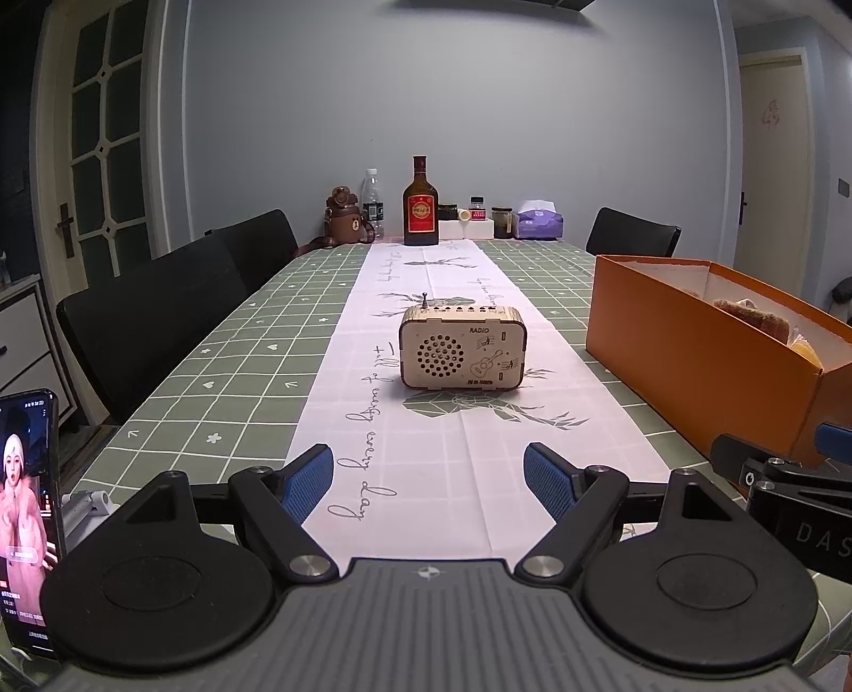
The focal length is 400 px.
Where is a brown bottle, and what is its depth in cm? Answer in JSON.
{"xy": [418, 198], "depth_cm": 102.5}
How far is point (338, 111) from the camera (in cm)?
104.8
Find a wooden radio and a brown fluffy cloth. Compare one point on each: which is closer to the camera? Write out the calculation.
Wooden radio: at (451, 347), depth: about 35.9 cm
Brown fluffy cloth: at (767, 323), depth: about 22.2 cm
Comparison: 22.2 < 35.9
Closer: brown fluffy cloth
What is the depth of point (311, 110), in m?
1.038
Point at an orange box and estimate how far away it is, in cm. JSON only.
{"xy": [711, 373], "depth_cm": 25.8}
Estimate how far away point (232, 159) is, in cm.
107.8
